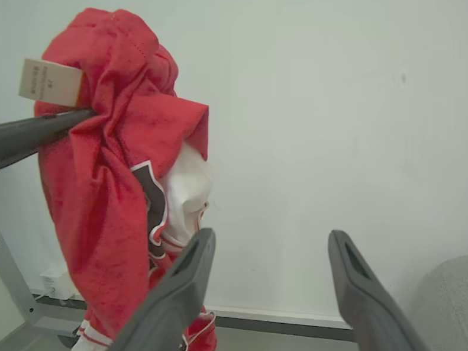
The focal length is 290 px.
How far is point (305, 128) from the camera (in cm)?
55.7
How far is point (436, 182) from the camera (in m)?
0.53
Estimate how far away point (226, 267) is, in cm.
75.3
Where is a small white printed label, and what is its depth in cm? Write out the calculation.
Position in the image: (51, 80)
Opposite edges: (47, 101), (54, 63)
Size in pixels = √((54 - 47)² + (101 - 63)²) = 39 px
Real size ≈ 2.4 cm
Distance from the camera = focal length · real size / size in pixels = 290 · 2.4 / 39 = 17.8 cm
